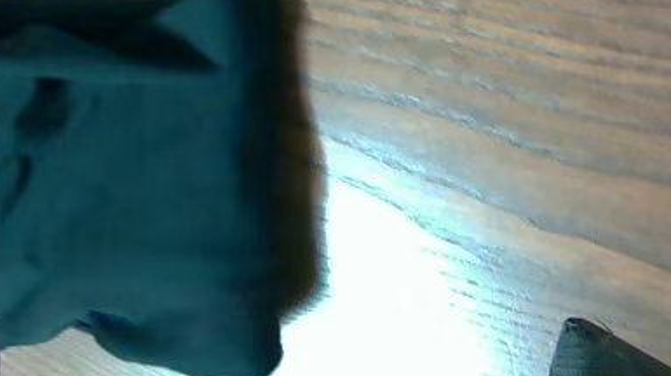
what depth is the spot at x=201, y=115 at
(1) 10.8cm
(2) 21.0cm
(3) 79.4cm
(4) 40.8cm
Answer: 2
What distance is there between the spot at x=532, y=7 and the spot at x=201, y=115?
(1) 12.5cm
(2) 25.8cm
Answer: 1
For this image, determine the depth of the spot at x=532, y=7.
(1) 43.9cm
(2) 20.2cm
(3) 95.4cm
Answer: 2
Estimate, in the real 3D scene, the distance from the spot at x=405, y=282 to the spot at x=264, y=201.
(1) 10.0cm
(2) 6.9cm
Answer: 2
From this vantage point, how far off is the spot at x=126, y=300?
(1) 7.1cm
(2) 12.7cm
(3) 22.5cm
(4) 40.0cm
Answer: 3
